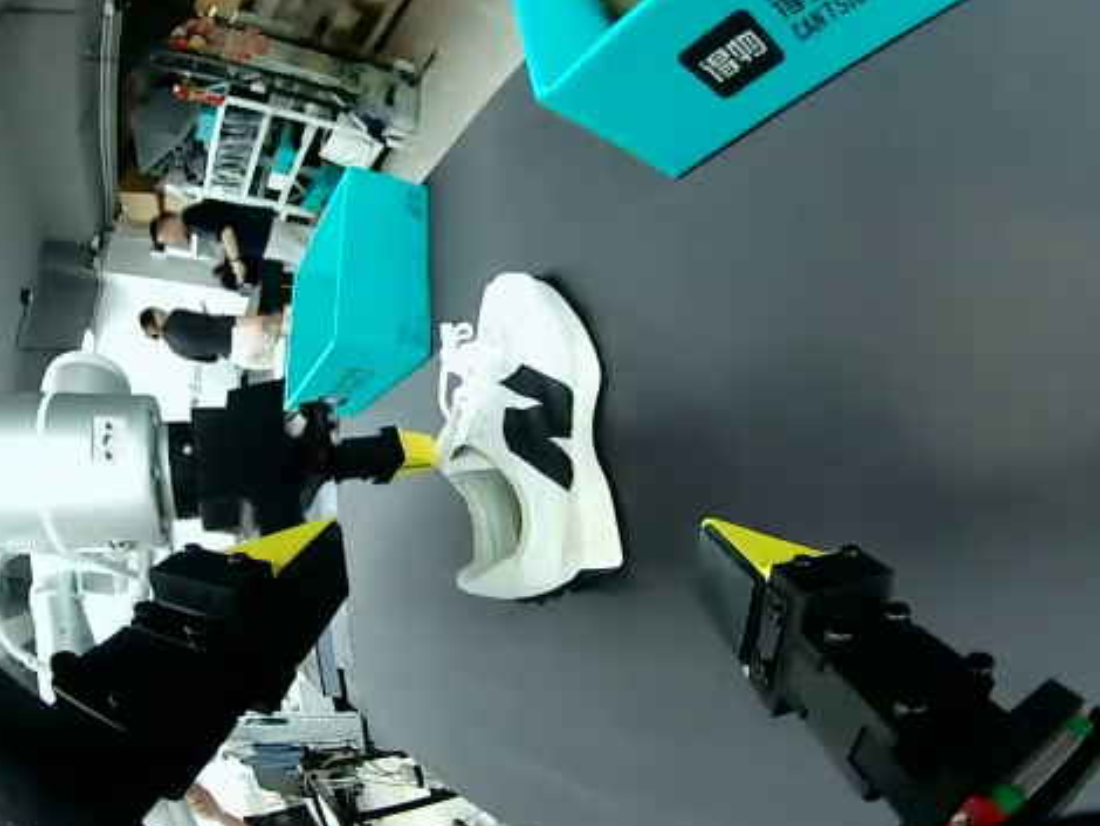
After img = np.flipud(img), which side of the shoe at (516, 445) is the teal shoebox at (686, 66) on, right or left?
Right
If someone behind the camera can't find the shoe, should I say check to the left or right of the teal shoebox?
Left
